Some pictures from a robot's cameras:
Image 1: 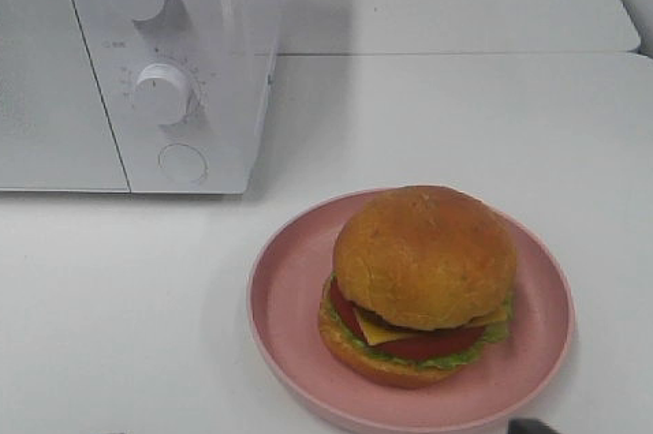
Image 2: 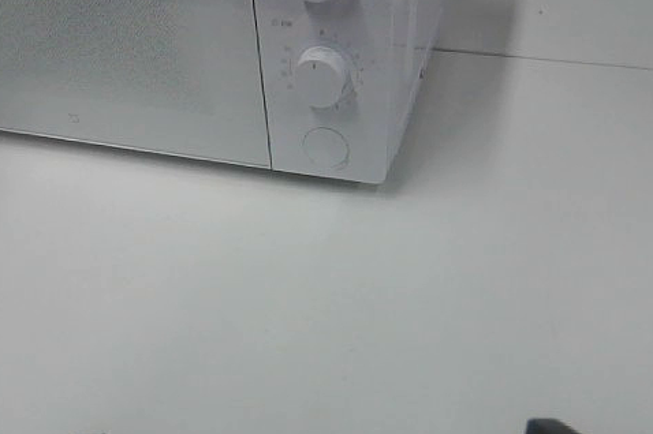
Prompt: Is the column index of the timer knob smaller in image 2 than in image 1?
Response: no

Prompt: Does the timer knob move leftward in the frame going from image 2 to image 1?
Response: yes

